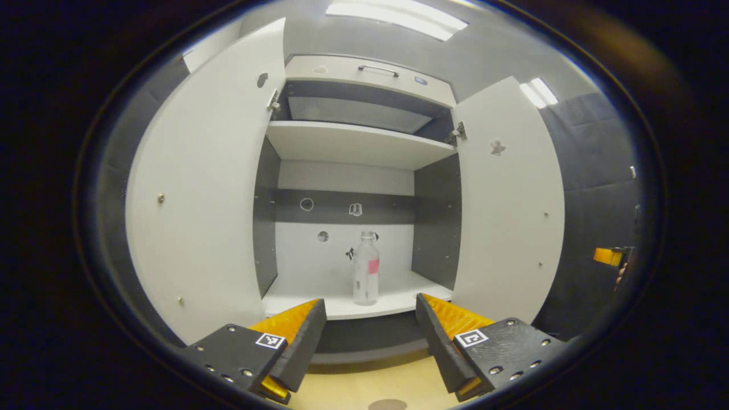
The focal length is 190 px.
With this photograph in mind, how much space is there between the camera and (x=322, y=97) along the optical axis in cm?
44.2

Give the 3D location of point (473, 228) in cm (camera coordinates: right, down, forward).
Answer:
(26.7, 5.4, 38.7)

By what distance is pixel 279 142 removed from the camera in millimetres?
429

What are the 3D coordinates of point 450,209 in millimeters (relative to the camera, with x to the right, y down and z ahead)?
(248, 3, 484)

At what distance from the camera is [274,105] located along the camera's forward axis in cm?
31.0

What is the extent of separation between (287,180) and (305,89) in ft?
1.133

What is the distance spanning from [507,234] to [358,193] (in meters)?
0.489

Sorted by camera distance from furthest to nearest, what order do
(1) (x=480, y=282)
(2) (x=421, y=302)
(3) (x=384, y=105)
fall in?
(3) (x=384, y=105)
(1) (x=480, y=282)
(2) (x=421, y=302)

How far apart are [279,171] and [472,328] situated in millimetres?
653

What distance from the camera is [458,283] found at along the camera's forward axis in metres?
0.404

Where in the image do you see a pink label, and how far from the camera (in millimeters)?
(373, 266), 392 millimeters

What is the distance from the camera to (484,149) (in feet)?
1.145

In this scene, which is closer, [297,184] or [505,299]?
[505,299]

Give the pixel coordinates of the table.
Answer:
(364, 384)

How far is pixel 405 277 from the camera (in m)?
0.608

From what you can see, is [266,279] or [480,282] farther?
[266,279]

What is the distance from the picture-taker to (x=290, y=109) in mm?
491

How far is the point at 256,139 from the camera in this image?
0.281 m

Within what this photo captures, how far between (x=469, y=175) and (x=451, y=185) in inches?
3.07

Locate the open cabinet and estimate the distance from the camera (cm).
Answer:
(353, 142), 45.1 cm
